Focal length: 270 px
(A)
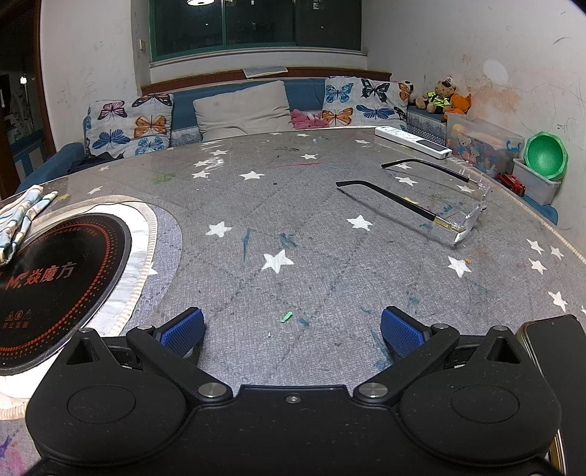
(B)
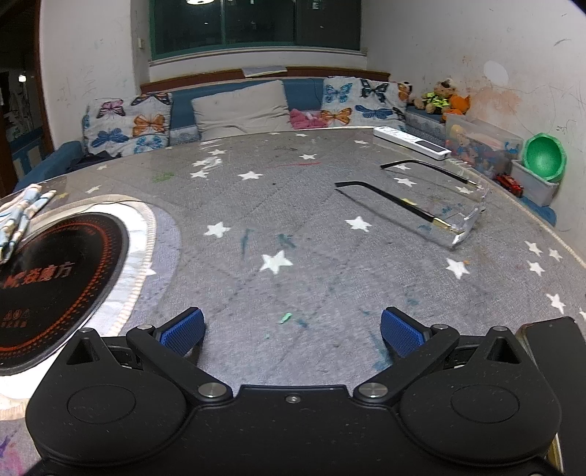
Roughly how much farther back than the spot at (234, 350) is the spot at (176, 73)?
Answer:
Roughly 65.0 inches farther from the camera.
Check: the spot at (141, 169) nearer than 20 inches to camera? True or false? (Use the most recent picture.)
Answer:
true
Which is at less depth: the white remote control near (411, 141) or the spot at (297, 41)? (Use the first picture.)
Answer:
It's the white remote control near (411, 141).
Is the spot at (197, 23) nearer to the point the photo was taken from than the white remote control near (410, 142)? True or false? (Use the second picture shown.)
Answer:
false
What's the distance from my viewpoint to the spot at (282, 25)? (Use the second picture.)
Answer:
Estimated at 77.4 inches.
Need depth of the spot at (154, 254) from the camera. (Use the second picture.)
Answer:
Estimated at 8.2 inches.
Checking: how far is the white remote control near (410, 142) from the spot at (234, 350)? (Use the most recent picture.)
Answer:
approx 17.4 inches
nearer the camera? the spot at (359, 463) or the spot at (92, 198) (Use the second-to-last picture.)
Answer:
the spot at (359, 463)
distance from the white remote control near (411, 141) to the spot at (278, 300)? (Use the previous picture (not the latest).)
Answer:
roughly 15.9 inches
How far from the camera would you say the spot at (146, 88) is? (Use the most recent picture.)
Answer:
Around 60.6 inches.
